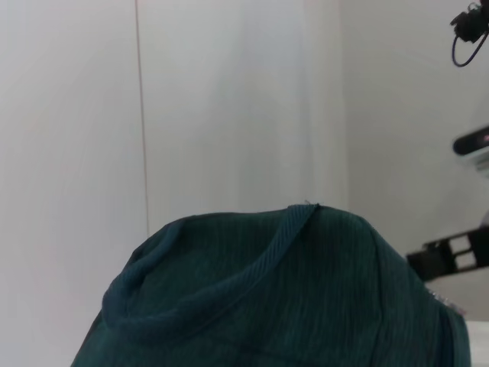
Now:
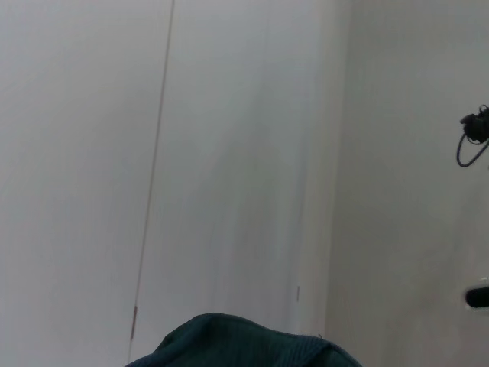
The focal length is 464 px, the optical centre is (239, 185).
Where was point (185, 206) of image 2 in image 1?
[181, 151]
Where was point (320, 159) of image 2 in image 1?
[322, 91]
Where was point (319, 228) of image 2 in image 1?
[331, 161]
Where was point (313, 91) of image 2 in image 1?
[304, 22]
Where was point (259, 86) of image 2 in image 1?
[242, 24]
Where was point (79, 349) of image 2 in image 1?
[99, 288]
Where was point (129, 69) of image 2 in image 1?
[99, 23]
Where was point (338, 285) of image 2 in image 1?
[359, 213]
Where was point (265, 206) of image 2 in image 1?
[267, 144]
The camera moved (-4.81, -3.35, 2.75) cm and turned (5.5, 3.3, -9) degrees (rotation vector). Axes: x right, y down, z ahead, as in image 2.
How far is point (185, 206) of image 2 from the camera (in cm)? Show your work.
Match in image 1: (181, 151)
Lens distortion: small
Corrected for the turn = (181, 151) rotated by (-5.5, -3.3, 9) degrees = (157, 185)
Shift in x = 157 − 185 = -28 px
Pixels from centre = 157 − 239 = -82 px
Depth = (focal length × move right − pixels from centre × move ahead) ÷ shift = (464 × (-4.81) − (-82) × 2.75) ÷ (-28) = (-2231.84 − (-225.5)) ÷ (-28) = -2006.34 ÷ (-28) = 71.7 cm
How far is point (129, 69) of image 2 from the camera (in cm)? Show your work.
Match in image 1: (99, 23)
Lens distortion: small
Corrected for the turn = (99, 23) rotated by (-5.5, -3.3, 9) degrees = (98, 48)
Shift in x = 98 − 129 = -31 px
Pixels from centre = 98 − 239 = -141 px
Depth = (focal length × move right − pixels from centre × move ahead) ÷ shift = (464 × (-4.81) − (-141) × 2.75) ÷ (-31) = (-2231.84 − (-387.75)) ÷ (-31) = -1844.09 ÷ (-31) = 59.5 cm
